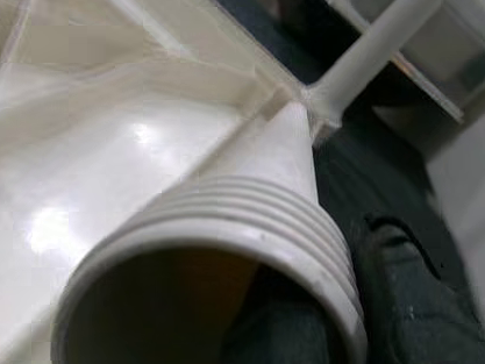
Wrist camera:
Input: Find the distance between the surface at [478, 157] and the camera. Give it in meters.
Output: 0.601
Input: What distance separates the surface at [363, 242] from the camera? Give it in meters.
Output: 0.076
Input: What's the as-the-crow-flies distance from the surface at [366, 2] to the surface at [262, 248]? Give it in meters.
Output: 0.604
